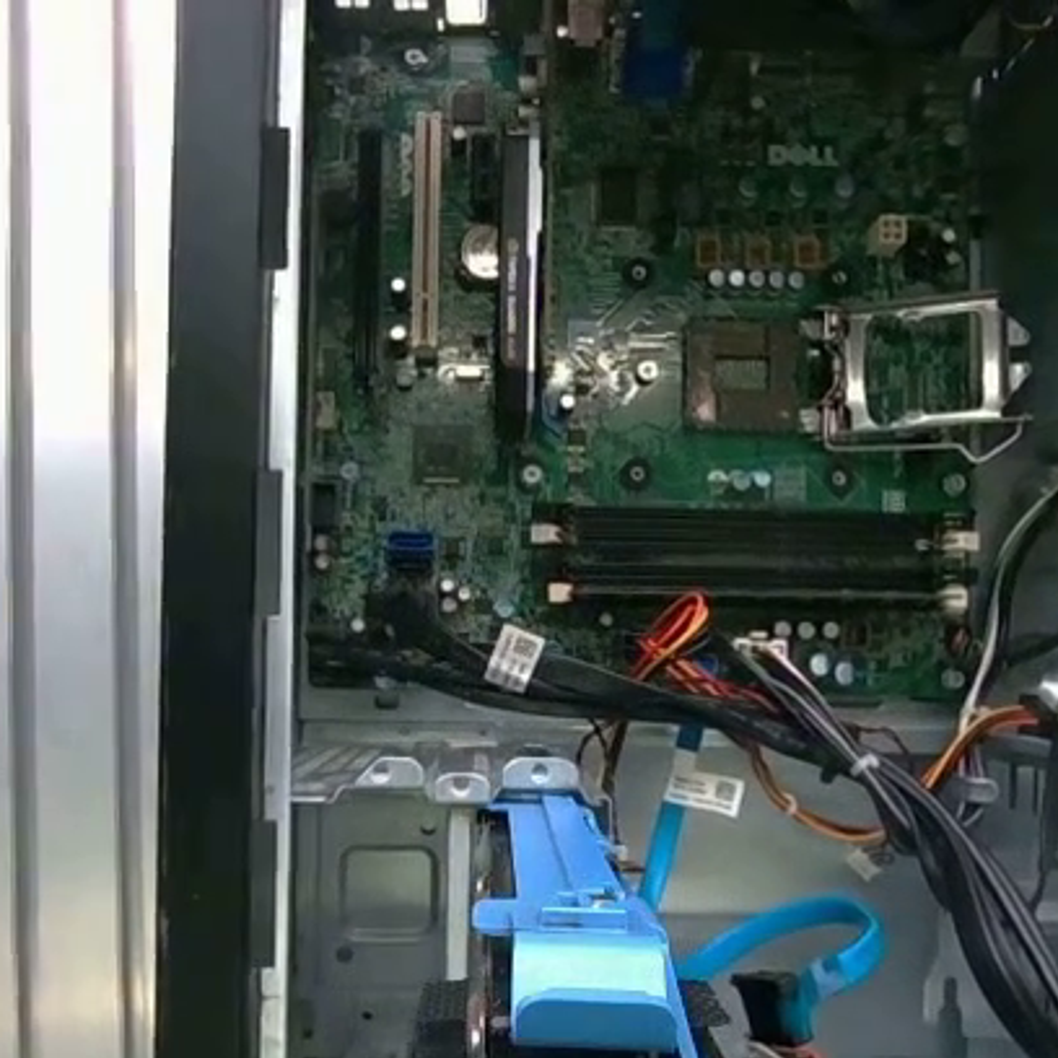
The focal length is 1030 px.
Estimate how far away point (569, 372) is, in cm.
38.1
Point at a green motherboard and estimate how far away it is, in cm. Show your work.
Location: (566, 439)
Edges: (635, 636), (641, 84)
Apparent size = √((641 - 635)² + (636 - 84)²) = 552 px
True size ≈ 20.8 cm
Distance = focal length · true size / apparent size = 1030 · 20.8 / 552 = 38.8 cm
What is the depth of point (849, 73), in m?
0.39
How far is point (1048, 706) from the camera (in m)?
0.35
